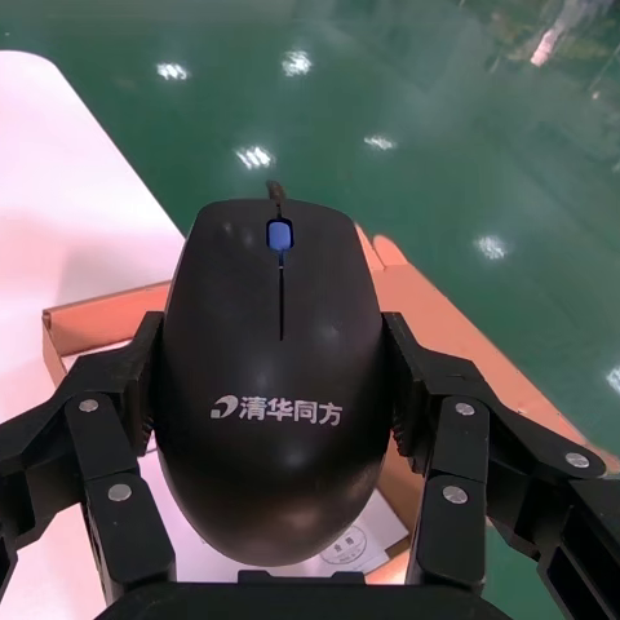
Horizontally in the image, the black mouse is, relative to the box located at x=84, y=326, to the right.
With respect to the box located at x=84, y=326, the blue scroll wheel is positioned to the right in the frame.
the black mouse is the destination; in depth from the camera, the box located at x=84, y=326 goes closer
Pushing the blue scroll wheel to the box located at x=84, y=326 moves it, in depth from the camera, farther
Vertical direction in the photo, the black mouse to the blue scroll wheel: up.
